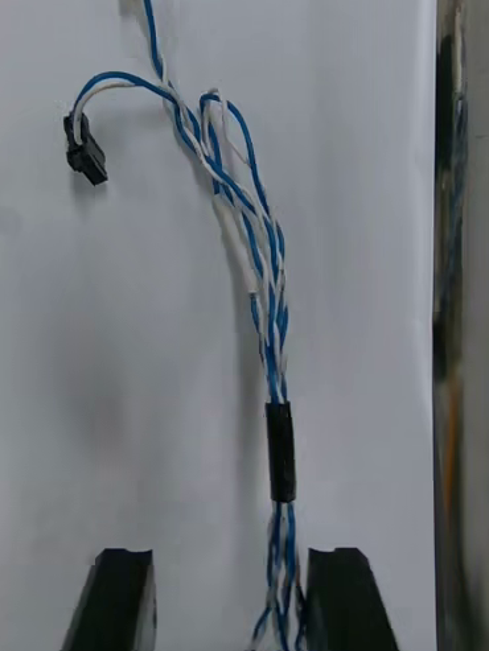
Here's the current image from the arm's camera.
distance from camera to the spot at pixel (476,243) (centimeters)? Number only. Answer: 11.6
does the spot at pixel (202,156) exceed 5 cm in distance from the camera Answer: Yep.
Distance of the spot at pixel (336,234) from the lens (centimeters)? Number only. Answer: 11.8
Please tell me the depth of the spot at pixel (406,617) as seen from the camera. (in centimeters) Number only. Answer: 14.9
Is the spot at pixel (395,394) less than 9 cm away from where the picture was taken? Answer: Nope.
